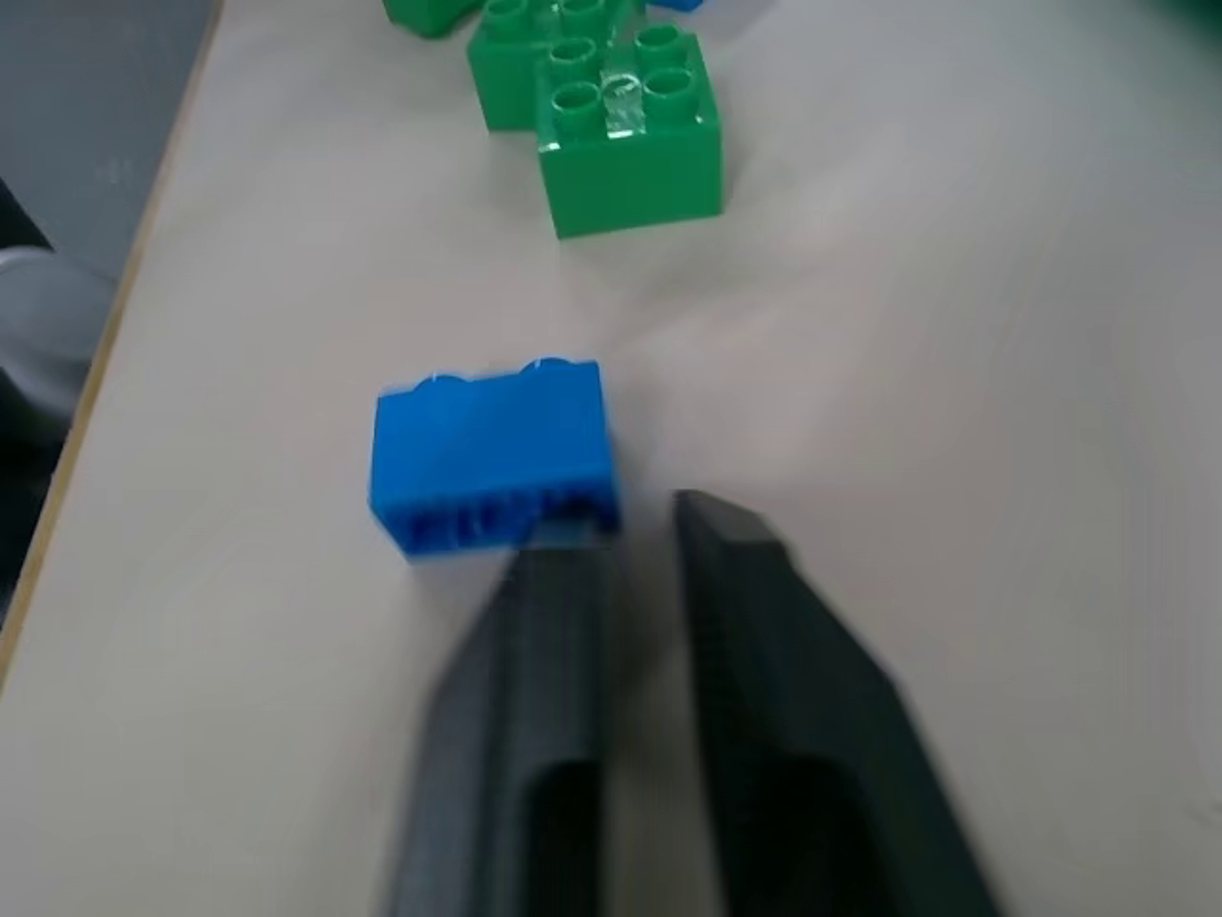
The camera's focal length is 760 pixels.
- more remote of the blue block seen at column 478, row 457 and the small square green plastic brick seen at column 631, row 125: The small square green plastic brick
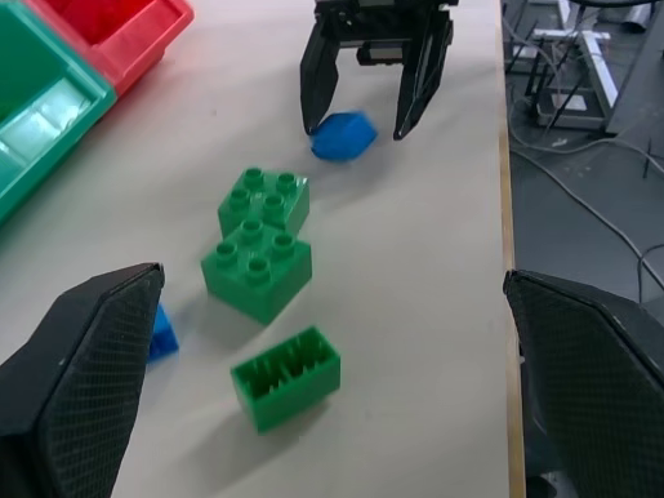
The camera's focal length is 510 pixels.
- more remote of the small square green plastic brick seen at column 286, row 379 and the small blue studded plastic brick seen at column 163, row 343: The small blue studded plastic brick
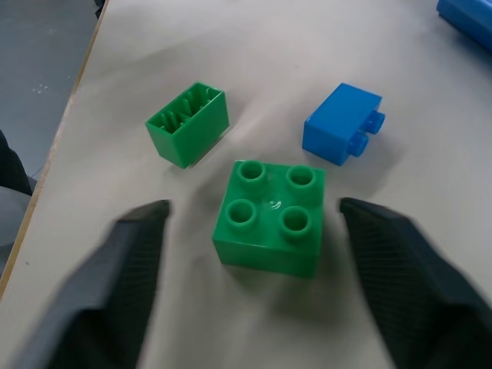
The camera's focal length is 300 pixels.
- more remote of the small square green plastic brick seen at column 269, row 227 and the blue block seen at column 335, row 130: The blue block
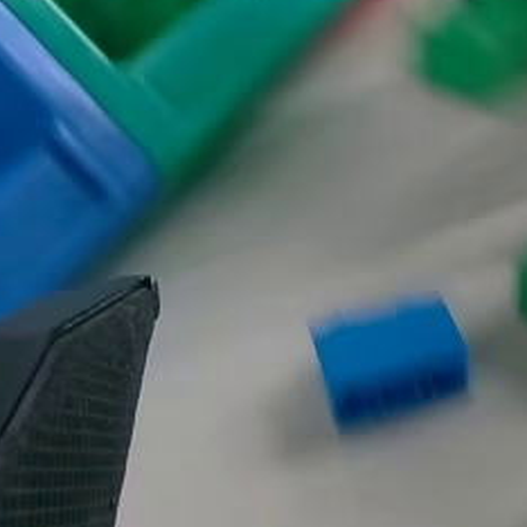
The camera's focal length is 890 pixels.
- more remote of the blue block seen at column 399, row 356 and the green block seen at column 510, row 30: The green block
